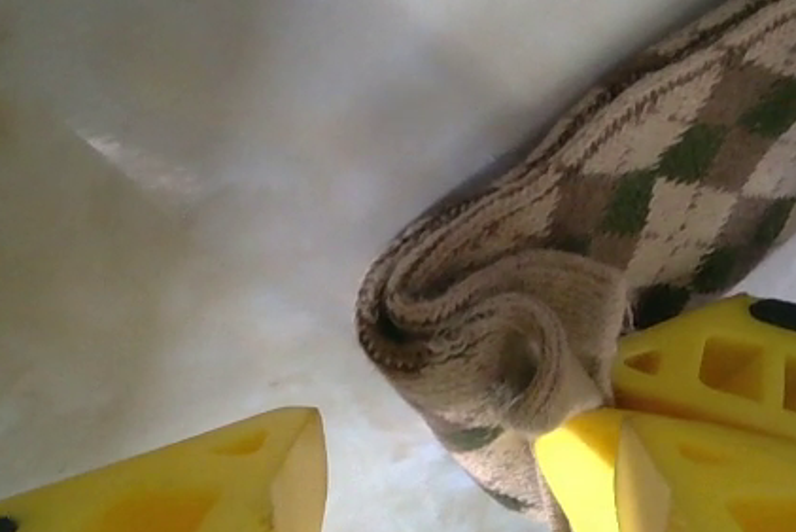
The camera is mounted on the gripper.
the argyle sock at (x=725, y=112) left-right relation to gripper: right
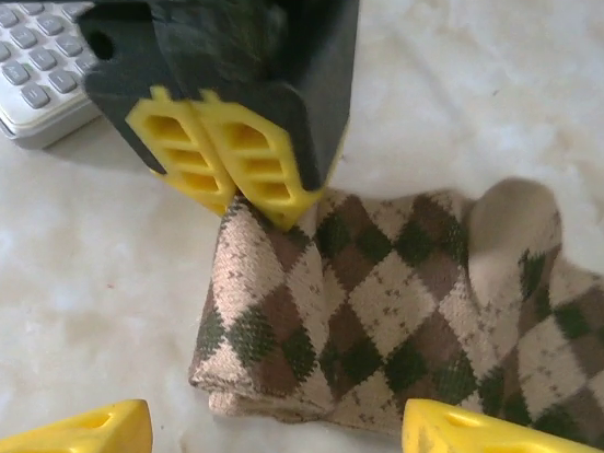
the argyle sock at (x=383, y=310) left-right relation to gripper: right
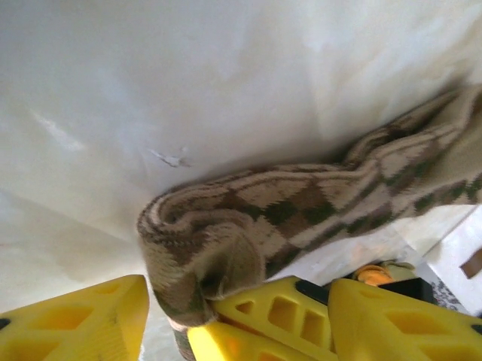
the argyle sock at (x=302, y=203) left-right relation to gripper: right
